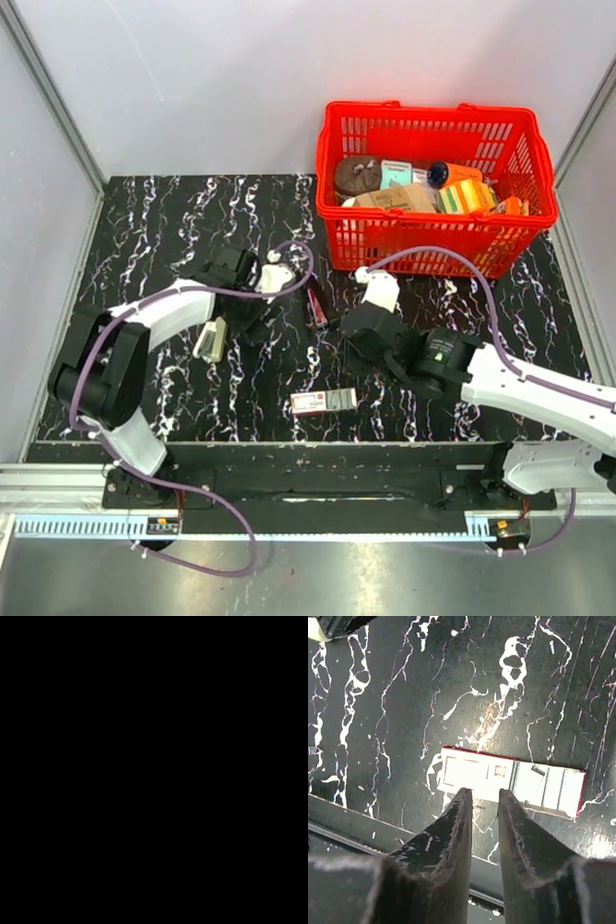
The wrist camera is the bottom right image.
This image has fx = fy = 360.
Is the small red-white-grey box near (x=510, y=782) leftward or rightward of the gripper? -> right
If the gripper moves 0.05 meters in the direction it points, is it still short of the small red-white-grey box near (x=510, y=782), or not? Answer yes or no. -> yes
